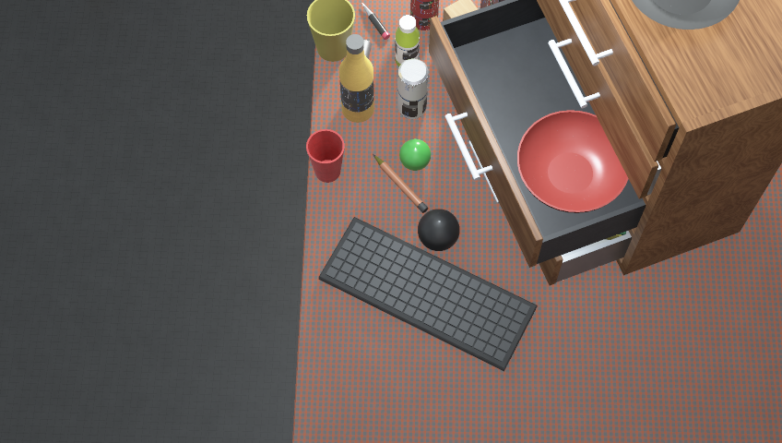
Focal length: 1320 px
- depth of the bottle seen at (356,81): 2.29 metres
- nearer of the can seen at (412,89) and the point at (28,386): the can seen at (412,89)
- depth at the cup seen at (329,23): 2.46 metres
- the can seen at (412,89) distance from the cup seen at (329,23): 0.25 metres
